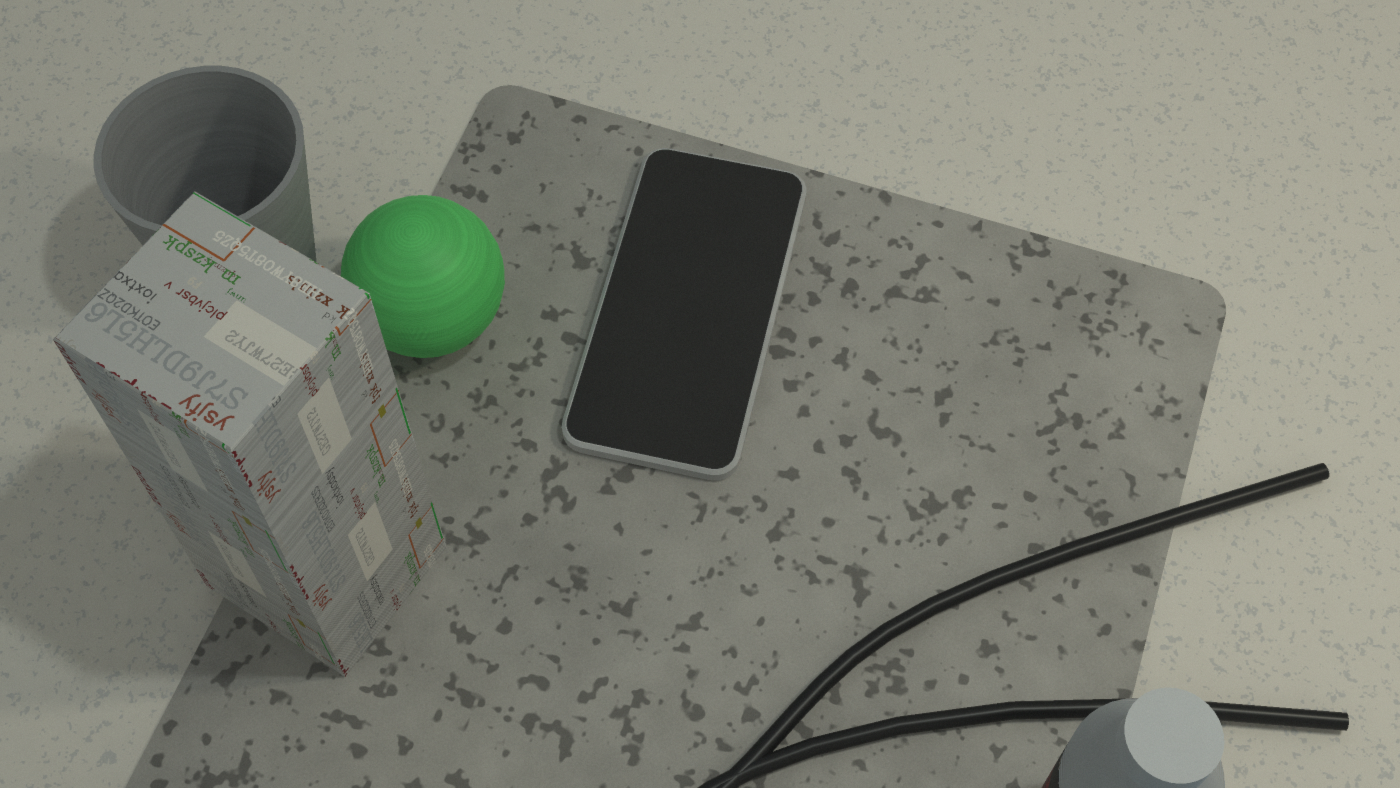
Input: the depth at the cup at (208, 153), in cm?
Output: 74.2 cm from the camera.
Input: How much distance separates the camera from the box at (263, 426), in cm?
Output: Somewhere near 52.4 cm.
Input: Pick the nearer of the phone at (686, 315) and the surface at (1110, 716).
Output: Closer: the surface at (1110, 716)
Input: By how much does the camera's distance to the surface at (1057, 7) exceed its distance to the surface at (408, 253), in cm?
Output: About 14.7 cm.
Input: Check whether the distance from the camera to the surface at (200, 303) is below 100 cm. Reply YES or NO.
Output: YES
